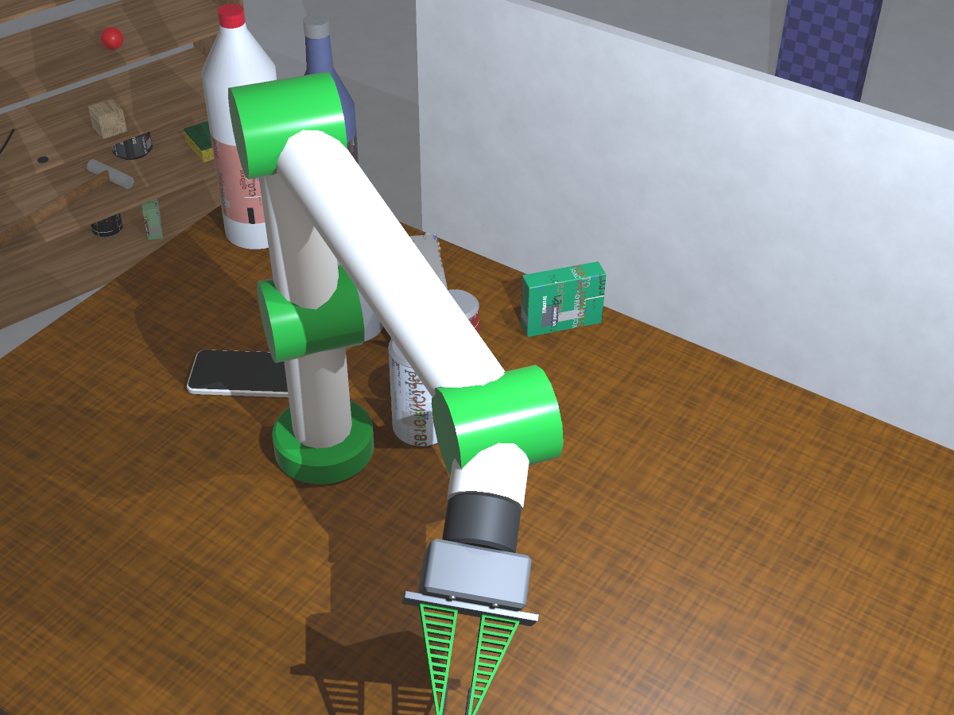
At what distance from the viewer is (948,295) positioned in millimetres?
1736

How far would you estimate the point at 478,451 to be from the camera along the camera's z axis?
3.442 feet

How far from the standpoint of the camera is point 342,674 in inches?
47.16

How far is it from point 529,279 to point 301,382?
0.335 m

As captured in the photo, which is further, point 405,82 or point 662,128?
point 405,82

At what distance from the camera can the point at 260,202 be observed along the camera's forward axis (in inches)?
64.35

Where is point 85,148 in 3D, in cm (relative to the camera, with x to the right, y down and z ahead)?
(-75.1, -40.0, 250.7)

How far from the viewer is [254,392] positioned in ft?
4.821

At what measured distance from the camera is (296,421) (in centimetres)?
135.5

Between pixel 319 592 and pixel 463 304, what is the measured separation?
337 millimetres

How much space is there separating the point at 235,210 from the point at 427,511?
520mm

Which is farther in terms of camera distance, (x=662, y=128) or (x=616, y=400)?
(x=662, y=128)

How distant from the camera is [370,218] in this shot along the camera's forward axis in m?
1.107

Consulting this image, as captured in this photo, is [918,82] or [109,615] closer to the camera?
[109,615]

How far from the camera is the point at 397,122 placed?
3173 millimetres

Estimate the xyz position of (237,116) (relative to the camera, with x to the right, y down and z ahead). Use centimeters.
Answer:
(-20.7, -20.8, 112.9)

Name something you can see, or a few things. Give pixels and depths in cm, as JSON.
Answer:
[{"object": "phone", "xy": [237, 374], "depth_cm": 149.0}]

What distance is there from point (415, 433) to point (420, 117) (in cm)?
85.4
